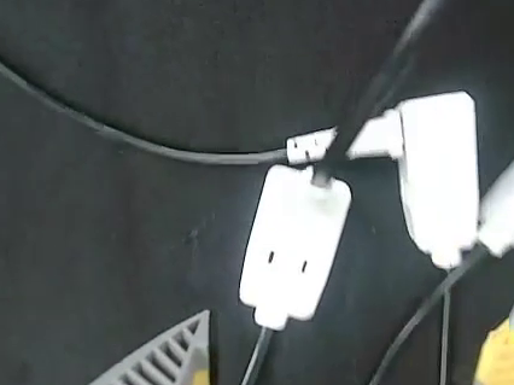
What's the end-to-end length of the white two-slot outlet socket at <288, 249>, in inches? 2.2 inches or so.
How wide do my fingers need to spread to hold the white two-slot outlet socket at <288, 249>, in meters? About 0.029 meters across.
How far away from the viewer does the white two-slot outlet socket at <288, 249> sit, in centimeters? Looks like 18.3 centimeters.
